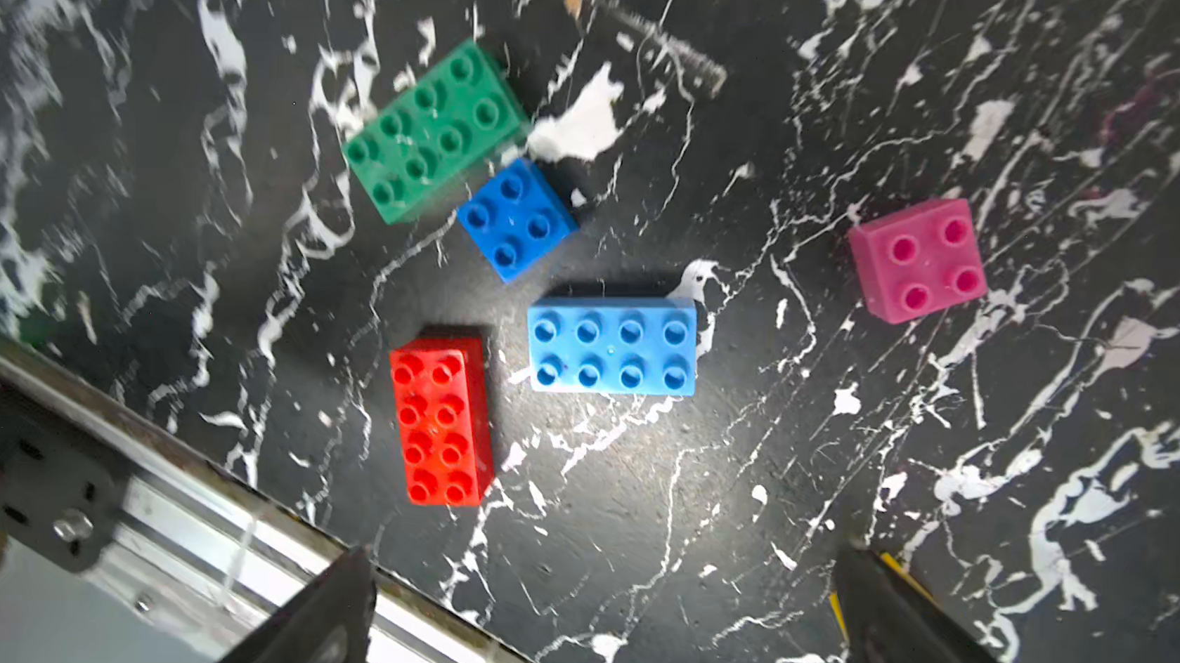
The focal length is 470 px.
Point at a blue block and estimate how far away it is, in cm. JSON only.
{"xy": [608, 345], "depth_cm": 17.9}
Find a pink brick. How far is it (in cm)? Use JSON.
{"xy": [917, 254], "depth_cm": 15.6}
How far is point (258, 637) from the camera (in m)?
0.07
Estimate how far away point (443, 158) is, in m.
0.17
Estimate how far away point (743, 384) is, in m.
0.20
